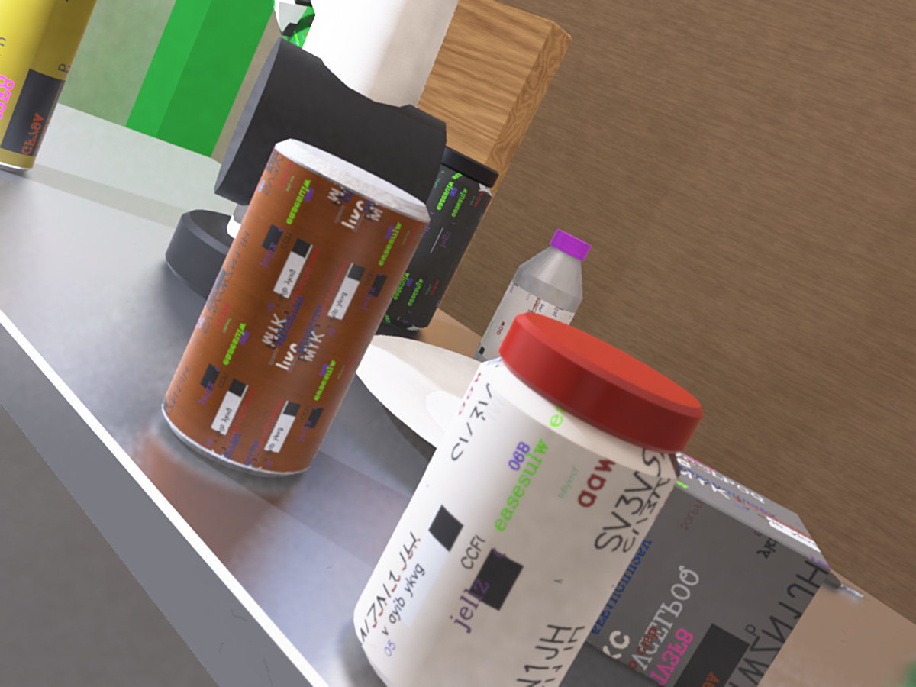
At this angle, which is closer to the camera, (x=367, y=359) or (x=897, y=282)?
(x=367, y=359)

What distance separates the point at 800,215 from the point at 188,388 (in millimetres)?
3550

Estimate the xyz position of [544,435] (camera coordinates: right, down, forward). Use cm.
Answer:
(2.3, 2.4, 23.0)

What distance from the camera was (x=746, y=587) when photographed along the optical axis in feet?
1.076

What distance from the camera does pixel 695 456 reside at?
3.662m

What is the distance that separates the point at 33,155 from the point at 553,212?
3564 mm

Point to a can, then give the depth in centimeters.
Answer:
[292, 311], 32.1 centimeters

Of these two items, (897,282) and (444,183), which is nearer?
(444,183)

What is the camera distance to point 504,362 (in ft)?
0.819

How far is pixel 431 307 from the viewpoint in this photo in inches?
28.57

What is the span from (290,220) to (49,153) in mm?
490

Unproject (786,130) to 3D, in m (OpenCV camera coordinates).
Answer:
(1.340, -0.870, 3.565)

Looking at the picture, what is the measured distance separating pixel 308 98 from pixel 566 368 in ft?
1.135

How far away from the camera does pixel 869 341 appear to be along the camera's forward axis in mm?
3363

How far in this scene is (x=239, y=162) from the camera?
1.697 feet

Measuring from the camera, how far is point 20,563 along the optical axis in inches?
67.20

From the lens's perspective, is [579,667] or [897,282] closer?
[579,667]

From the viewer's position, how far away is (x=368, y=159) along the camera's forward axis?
533 mm
